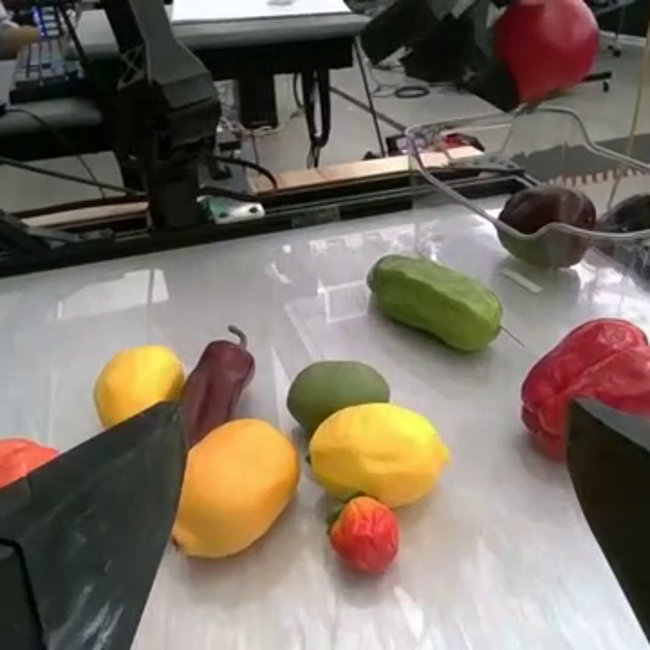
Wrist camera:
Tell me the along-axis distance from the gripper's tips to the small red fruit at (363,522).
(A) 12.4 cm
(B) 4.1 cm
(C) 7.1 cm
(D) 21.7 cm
(A)
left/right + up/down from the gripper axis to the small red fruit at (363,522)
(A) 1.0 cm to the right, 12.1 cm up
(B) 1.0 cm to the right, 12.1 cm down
(B)
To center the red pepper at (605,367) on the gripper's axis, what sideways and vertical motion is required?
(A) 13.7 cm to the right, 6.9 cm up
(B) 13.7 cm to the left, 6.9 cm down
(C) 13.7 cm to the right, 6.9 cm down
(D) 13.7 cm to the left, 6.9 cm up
(C)
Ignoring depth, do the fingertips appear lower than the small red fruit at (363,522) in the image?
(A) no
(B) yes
(A)
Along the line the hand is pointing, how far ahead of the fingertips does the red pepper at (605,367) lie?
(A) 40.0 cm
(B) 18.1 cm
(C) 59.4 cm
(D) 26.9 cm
(B)
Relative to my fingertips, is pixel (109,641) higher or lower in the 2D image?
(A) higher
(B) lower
(B)
